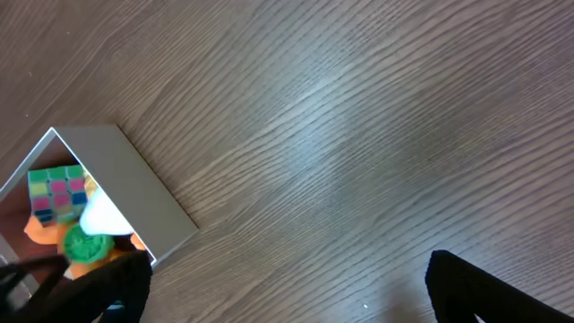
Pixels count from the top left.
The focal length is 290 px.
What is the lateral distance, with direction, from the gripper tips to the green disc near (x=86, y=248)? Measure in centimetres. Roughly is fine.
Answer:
25 cm to the left
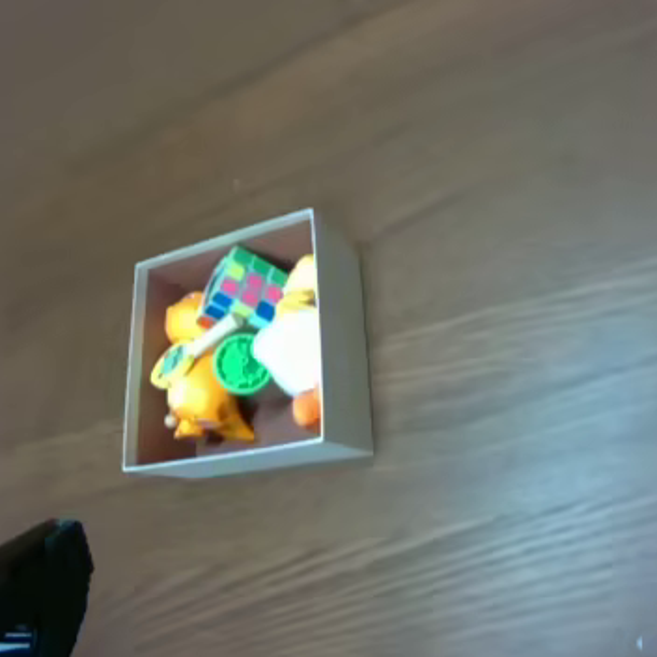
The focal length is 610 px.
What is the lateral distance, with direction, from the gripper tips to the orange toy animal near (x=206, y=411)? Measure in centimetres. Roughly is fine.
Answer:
14 cm to the left
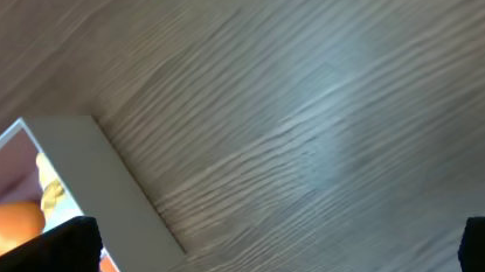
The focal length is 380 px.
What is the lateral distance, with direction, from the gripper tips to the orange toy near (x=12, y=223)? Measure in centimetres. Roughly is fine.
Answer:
28 cm to the left
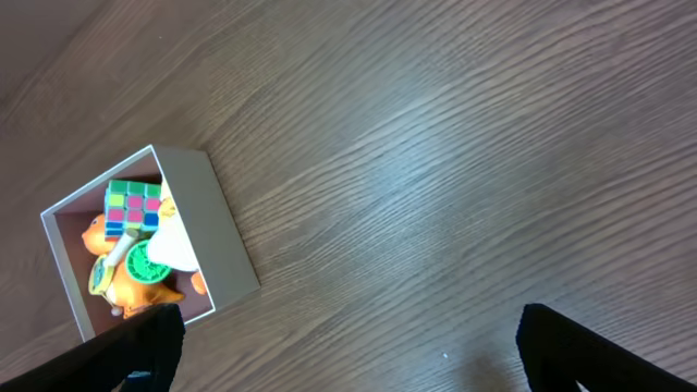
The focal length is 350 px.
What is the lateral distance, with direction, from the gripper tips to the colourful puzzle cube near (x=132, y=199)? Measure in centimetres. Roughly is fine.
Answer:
26 cm to the left
